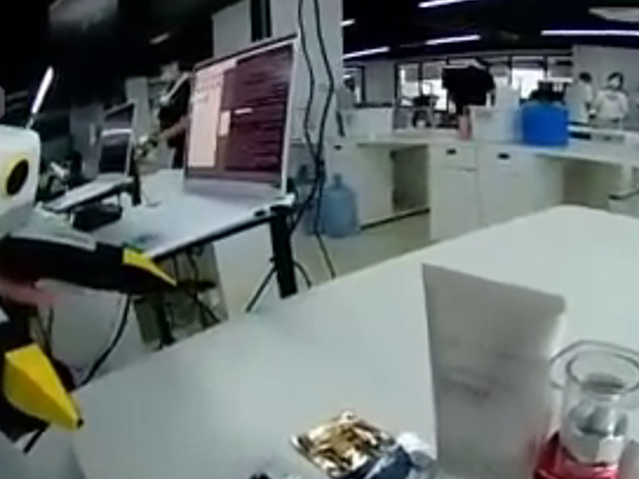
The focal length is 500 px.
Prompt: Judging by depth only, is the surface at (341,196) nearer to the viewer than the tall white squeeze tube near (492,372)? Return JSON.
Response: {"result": false}

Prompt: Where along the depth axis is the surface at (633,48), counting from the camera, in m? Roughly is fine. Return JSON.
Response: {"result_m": 4.5}

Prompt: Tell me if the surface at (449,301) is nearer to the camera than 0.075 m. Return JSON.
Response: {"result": false}

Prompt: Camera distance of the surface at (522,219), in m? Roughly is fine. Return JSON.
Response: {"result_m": 1.0}

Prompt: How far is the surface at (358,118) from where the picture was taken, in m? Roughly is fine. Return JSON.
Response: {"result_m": 3.7}

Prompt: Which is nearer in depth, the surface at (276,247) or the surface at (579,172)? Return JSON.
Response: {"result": "surface at (276,247)"}

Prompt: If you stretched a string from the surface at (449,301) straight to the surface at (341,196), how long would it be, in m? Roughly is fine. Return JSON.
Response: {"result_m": 3.4}

